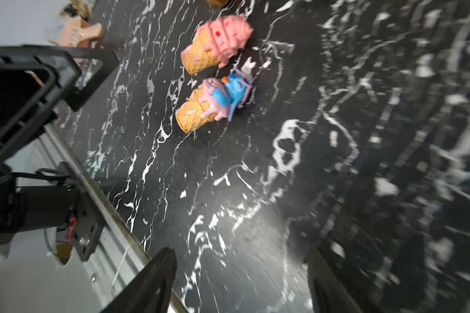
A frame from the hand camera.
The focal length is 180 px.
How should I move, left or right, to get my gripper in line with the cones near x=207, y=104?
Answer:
left
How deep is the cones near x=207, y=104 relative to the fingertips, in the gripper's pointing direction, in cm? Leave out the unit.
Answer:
9.4
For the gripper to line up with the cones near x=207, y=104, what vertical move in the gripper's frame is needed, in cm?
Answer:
5.1 up
